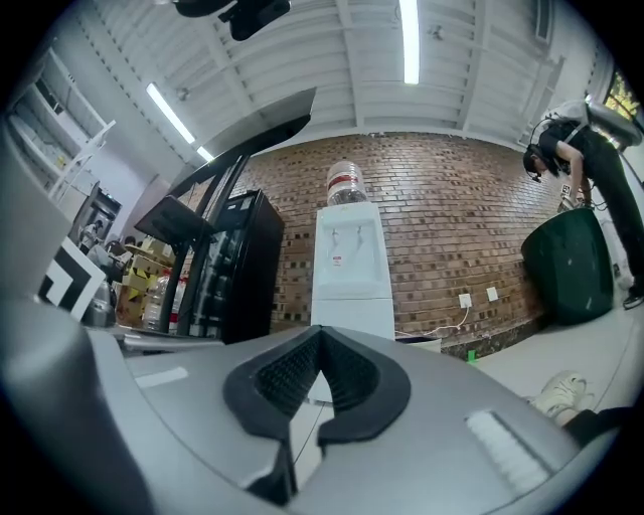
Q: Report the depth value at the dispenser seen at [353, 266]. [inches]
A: 24.0 in.
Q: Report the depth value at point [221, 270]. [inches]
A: 26.2 in.
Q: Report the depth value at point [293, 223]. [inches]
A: 48.2 in.
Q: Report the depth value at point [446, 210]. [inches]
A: 39.6 in.
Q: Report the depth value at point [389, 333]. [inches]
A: 18.8 in.
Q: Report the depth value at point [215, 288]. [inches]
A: 24.7 in.
